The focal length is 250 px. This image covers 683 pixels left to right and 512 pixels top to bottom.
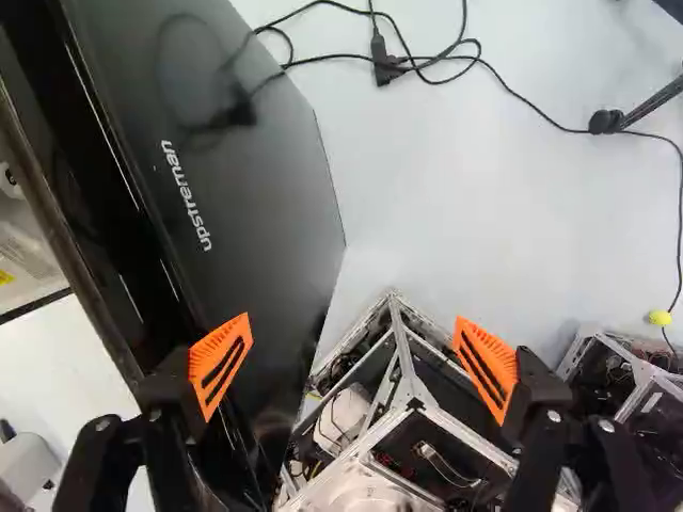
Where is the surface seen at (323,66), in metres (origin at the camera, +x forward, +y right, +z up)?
(0.770, -0.084, 0.613)

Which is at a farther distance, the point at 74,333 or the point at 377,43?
the point at 74,333

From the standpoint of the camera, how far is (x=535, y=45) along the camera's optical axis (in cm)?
72.7

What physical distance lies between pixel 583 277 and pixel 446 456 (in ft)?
2.851

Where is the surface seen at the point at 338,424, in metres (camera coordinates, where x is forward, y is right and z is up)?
(0.616, -0.031, -0.380)

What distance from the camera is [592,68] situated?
737mm

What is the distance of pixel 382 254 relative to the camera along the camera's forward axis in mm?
941

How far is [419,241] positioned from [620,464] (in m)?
0.867

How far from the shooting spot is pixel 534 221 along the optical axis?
88.7cm

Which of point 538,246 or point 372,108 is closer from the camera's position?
point 372,108

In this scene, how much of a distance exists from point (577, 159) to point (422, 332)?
77.6 cm

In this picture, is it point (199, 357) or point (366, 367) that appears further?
point (366, 367)

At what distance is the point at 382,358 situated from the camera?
695 millimetres

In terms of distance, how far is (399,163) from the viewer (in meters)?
0.848

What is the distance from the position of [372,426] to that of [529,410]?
45.2 centimetres

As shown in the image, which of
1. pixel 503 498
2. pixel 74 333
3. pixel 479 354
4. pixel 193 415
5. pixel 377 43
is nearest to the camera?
pixel 193 415

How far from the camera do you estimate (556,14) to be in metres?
0.698

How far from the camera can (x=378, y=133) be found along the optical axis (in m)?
0.823

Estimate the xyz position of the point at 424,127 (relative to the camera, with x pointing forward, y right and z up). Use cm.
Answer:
(81.1, 23.3, 44.8)

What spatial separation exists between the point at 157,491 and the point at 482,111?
3.352 ft

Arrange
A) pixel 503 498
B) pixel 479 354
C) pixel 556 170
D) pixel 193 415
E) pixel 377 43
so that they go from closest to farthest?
pixel 193 415 → pixel 479 354 → pixel 503 498 → pixel 377 43 → pixel 556 170

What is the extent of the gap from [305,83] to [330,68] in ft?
0.284

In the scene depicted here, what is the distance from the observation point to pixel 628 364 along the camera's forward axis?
0.846 metres
